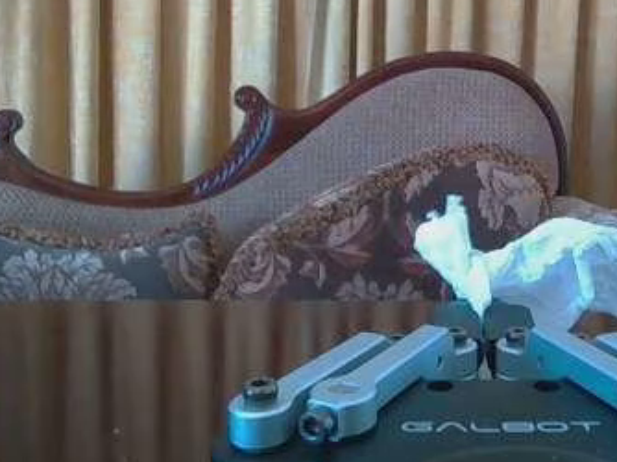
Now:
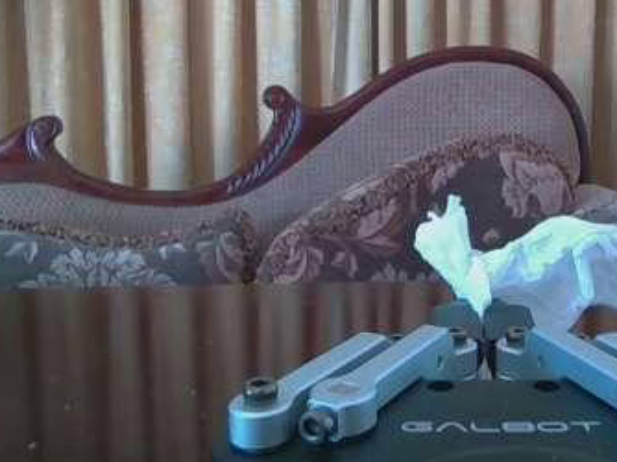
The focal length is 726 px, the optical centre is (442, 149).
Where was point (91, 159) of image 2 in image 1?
[55, 157]
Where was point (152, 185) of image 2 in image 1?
[118, 185]
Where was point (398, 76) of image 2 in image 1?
[375, 80]
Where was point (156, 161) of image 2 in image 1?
[123, 161]
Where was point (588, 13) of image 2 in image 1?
[571, 23]
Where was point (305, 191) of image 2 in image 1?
[275, 196]
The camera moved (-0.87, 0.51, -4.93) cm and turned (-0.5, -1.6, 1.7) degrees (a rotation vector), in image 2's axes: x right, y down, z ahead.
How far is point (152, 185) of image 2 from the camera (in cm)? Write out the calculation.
Match in image 1: (118, 185)
Lens distortion: small
With the camera's turn undone = (118, 185) rotated by (0.5, 1.6, -1.7) degrees = (143, 187)
Parallax in x = 143 - 152 = -9 px, too small to triangulate
Estimated depth ≈ 231.0 cm
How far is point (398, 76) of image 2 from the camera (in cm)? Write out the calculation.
Match in image 1: (375, 80)
Lens distortion: small
With the camera's turn undone = (375, 80) rotated by (0.5, 1.6, -1.7) degrees = (393, 75)
Parallax in x = 393 - 398 = -5 px, too small to triangulate
Estimated depth ≈ 186.8 cm
